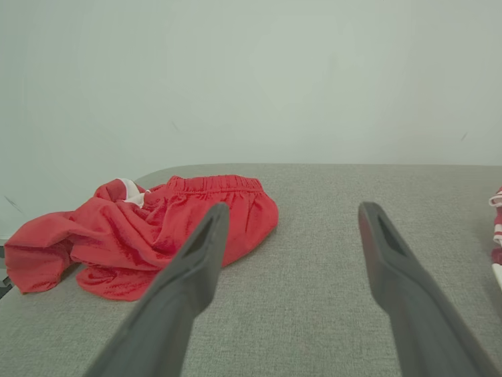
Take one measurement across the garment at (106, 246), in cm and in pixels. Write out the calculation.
True span ~ 25.5 cm
Endpoints: (13, 283), (261, 187)
Span in pixels = sqrt((261 - 13)**2 + (283 - 187)**2) = 266 px
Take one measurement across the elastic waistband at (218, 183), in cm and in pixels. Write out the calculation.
True span ~ 9.1 cm
Endpoints: (166, 185), (260, 182)
Span in pixels = sqrt((260 - 166)**2 + (185 - 182)**2) = 94 px
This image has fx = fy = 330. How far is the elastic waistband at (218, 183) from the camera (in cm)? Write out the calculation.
Distance from the camera = focal length * true span / span in pixels = 330 * 9.1 / 94 = 31.9 cm
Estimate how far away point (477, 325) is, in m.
0.233
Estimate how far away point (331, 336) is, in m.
0.234
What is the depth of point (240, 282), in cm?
27.9
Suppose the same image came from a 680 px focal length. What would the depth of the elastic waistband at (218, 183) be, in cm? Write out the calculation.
Distance from the camera = focal length * true span / span in pixels = 680 * 9.1 / 94 = 65.8 cm
